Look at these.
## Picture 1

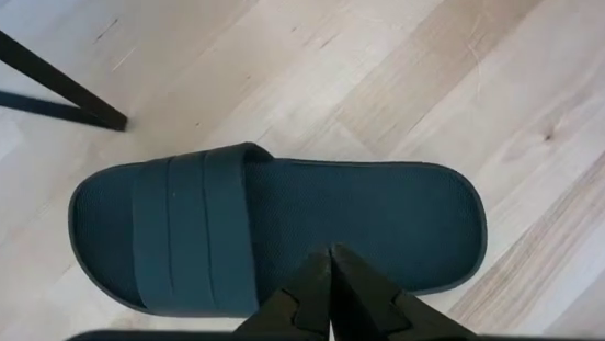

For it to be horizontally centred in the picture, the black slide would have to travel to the right.
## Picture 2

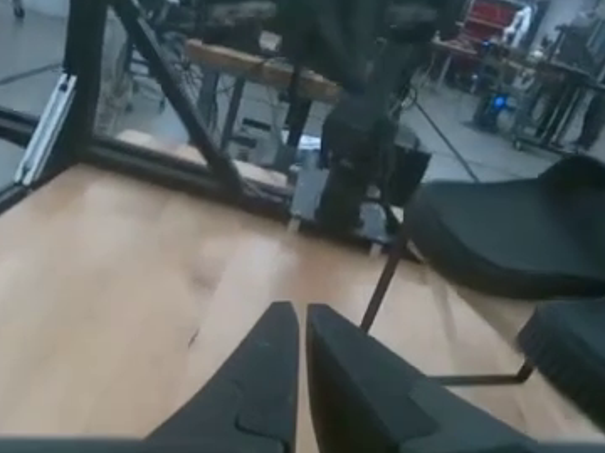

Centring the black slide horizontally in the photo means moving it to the left.
